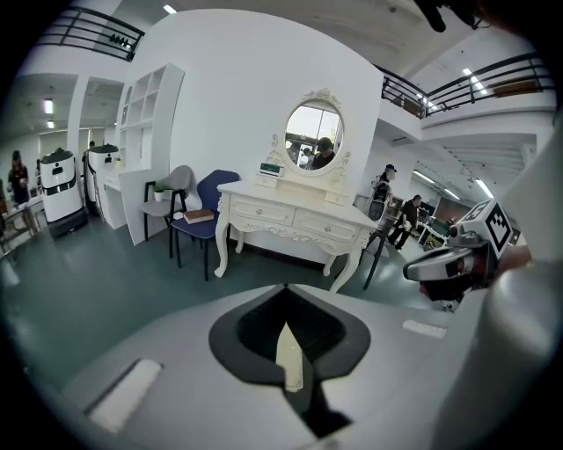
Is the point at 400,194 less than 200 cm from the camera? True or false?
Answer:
false
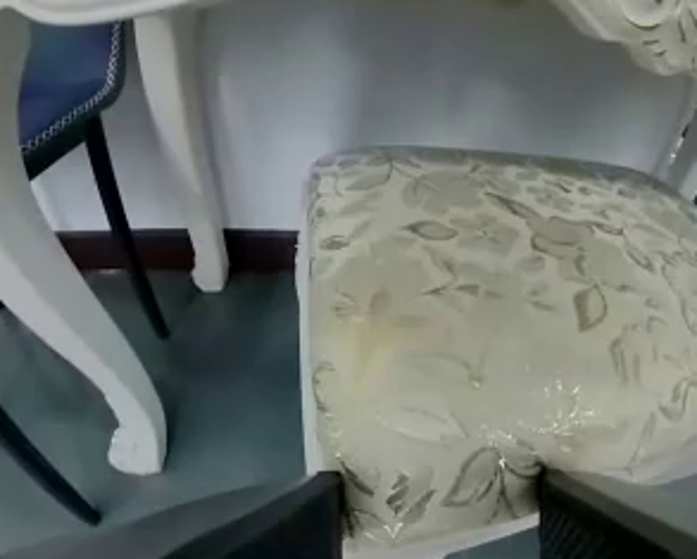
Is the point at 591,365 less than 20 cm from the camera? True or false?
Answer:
true
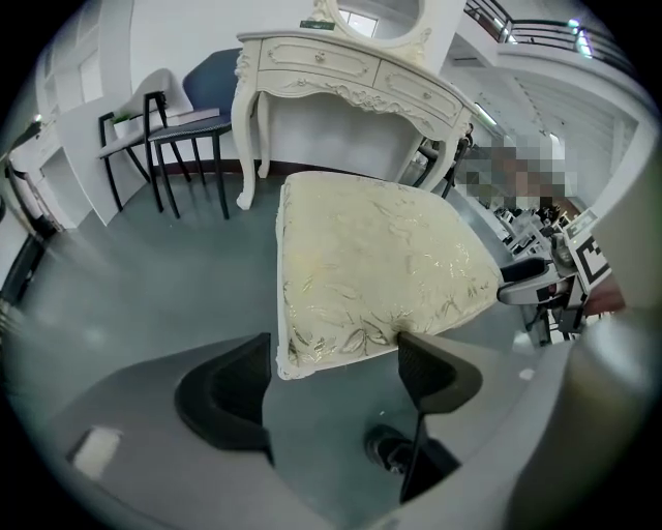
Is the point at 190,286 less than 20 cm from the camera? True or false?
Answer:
false
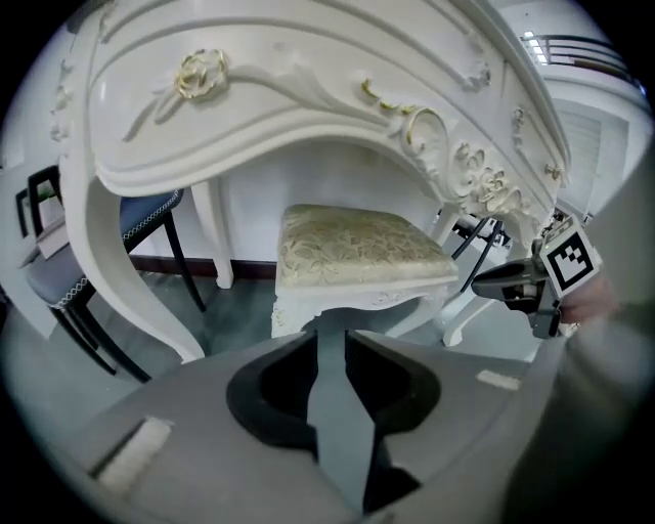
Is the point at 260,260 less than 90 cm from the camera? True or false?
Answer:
true
